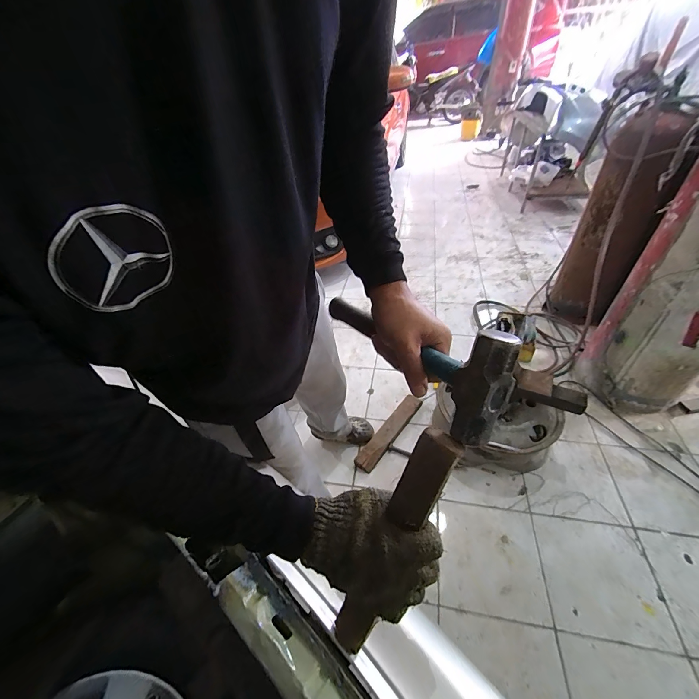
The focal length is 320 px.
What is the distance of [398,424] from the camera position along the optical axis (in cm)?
137.2

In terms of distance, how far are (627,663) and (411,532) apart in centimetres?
109.9

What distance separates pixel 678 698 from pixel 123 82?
60.48 inches

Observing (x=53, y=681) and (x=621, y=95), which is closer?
(x=53, y=681)

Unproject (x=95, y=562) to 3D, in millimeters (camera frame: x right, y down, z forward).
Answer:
(-521, 437, 666)

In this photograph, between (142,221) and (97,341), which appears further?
(97,341)

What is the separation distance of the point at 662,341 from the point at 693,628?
2.893 ft

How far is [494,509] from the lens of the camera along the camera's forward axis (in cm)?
115.3

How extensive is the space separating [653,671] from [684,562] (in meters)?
0.354

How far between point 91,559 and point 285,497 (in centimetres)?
63.8

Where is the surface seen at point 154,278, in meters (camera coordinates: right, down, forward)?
(-0.141, -0.051, 0.234)

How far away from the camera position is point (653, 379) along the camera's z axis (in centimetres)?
130.9

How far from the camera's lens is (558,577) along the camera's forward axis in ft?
3.303

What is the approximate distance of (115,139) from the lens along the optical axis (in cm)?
17.4

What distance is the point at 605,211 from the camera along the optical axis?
1.420 m

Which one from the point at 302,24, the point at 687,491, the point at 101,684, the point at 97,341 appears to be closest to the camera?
the point at 302,24

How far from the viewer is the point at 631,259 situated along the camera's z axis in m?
1.310

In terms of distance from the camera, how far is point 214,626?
16.84 inches

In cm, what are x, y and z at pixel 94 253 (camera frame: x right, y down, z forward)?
(-15.3, -5.8, 19.5)

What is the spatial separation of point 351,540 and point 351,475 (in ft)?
3.335

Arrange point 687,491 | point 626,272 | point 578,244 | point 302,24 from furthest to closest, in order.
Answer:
1. point 578,244
2. point 626,272
3. point 687,491
4. point 302,24

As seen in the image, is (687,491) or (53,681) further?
(687,491)

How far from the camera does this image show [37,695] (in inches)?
20.83
